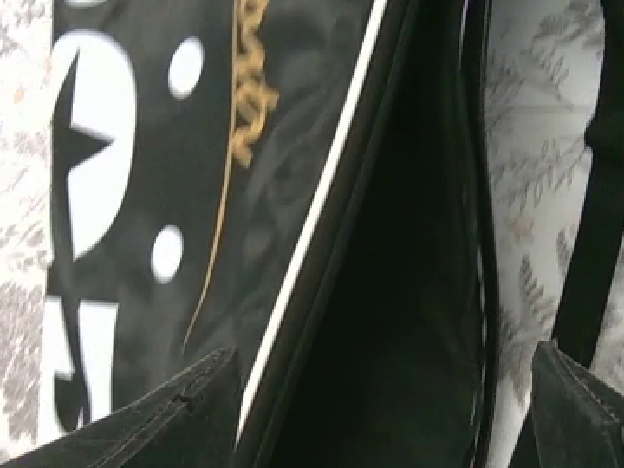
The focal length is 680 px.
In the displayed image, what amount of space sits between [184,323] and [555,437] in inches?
5.12

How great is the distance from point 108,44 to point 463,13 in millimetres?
137

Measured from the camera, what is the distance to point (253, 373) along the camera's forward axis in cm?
18.6

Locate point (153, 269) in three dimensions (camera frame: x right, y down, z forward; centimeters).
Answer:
(-5.2, 1.2, 23.4)

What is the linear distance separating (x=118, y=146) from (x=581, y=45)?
0.186m

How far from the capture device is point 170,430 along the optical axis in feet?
0.339

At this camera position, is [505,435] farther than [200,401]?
Yes

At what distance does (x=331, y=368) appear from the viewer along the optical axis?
282 mm

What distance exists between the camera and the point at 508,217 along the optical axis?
0.280 m

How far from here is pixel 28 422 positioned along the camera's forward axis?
45.1 cm

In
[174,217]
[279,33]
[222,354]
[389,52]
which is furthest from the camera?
[174,217]

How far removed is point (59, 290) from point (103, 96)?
2.94 inches

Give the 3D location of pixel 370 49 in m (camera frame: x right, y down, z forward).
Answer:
(0.015, -0.046, 0.174)

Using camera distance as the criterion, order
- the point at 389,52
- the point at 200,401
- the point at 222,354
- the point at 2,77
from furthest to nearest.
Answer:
the point at 2,77 > the point at 389,52 > the point at 222,354 > the point at 200,401

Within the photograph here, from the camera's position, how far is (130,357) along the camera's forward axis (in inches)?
9.27

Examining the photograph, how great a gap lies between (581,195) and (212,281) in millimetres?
150

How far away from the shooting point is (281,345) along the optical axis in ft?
0.596

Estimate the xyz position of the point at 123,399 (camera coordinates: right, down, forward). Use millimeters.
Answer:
(-63, 56, 236)

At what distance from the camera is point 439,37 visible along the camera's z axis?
7.80 inches

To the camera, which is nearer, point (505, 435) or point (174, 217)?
point (174, 217)

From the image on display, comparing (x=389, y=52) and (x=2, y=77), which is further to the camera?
(x=2, y=77)

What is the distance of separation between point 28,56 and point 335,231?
16.44 inches

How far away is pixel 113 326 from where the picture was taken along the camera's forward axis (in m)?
0.244
